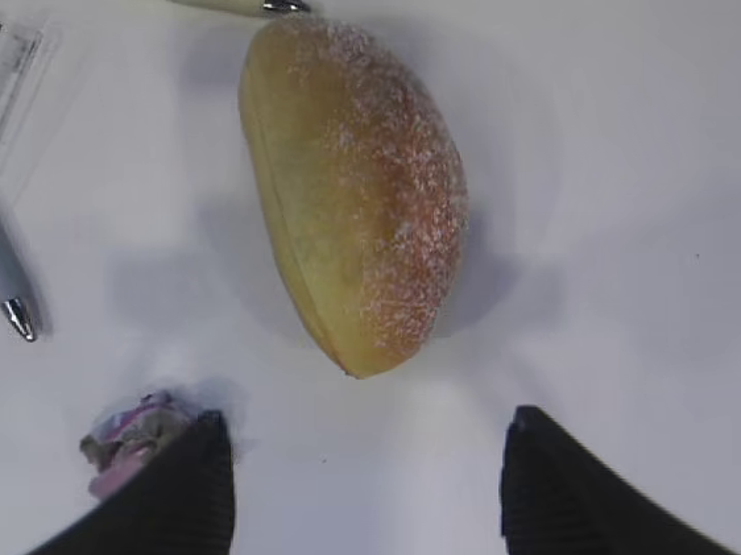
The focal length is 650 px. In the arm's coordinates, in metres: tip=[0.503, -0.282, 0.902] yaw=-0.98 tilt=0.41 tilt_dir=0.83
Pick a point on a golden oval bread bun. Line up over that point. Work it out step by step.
Golden oval bread bun: at (354, 185)
Where the gripper would land: (382, 371)
Gap right in the picture ≈ -0.007 m
Gap up in the picture ≈ 0.053 m
Picture right, in the arm's axes = (cos(yaw), sin(yaw)) = (cos(-0.98), sin(-0.98)) = (0.557, -0.830)
Picture up, in the arm's axes = (-sin(yaw), cos(yaw)) = (0.830, 0.557)
Move = gap right × picture right + gap up × picture up = -0.007 × (0.557, -0.830) + 0.053 × (0.830, 0.557) = (0.040, 0.035) m
New position = tip + move = (0.503, -0.282) + (0.040, 0.035) = (0.543, -0.247) m
Distance to move = √(0.040² + 0.035²) = 0.053 m
Already lined up (within 0.02 m)? 0.053 ≥ 0.02, so no
